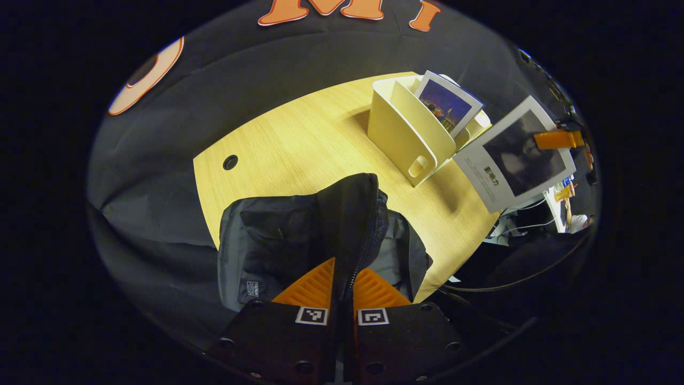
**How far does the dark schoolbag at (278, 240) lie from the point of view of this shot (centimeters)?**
Looks like 32.3 cm.

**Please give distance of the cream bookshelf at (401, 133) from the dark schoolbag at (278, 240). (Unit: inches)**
That's roughly 14.2 in.

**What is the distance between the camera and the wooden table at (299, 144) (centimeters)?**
Depth: 45.9 cm.

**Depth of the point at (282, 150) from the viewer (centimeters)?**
I'd estimate 45.3 cm.

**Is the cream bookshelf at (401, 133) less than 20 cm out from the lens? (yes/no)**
No.

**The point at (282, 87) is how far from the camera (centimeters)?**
Maybe 42.5 cm.

